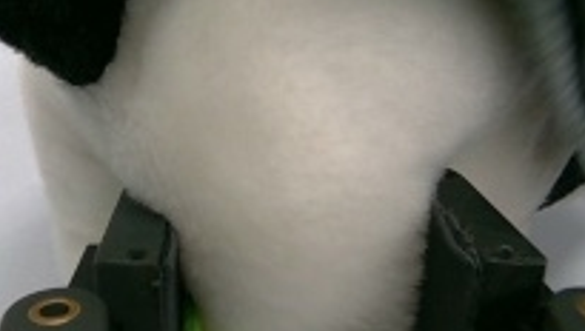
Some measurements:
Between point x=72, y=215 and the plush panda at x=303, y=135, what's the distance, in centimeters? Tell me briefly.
The distance is about 5.6 cm.
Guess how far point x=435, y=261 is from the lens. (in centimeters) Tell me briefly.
I'd estimate 8.7 cm.
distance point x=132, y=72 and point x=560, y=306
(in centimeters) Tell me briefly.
~6.1 cm
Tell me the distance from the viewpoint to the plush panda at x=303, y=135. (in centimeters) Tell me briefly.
About 9.1 cm from the camera.
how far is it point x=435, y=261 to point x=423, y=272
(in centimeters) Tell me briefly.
Estimated: 0.5 cm.
